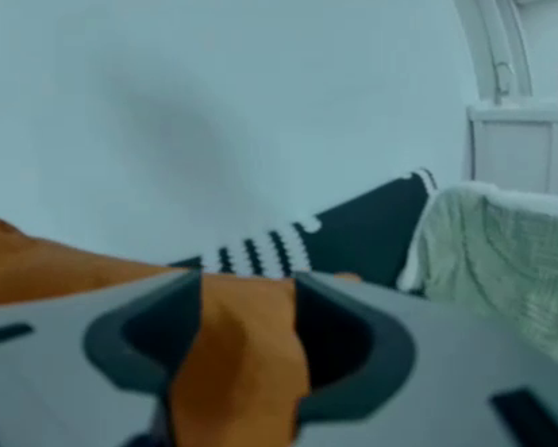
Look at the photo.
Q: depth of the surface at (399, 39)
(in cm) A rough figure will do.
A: approximately 52 centimetres
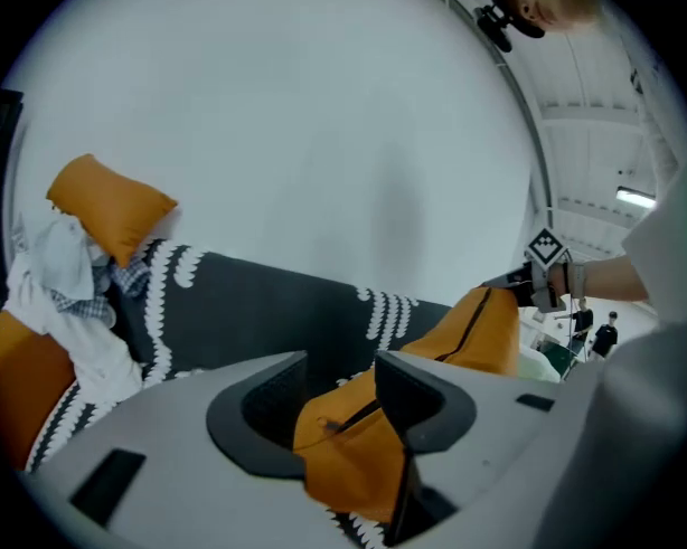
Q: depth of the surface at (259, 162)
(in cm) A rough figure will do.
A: approximately 35 centimetres
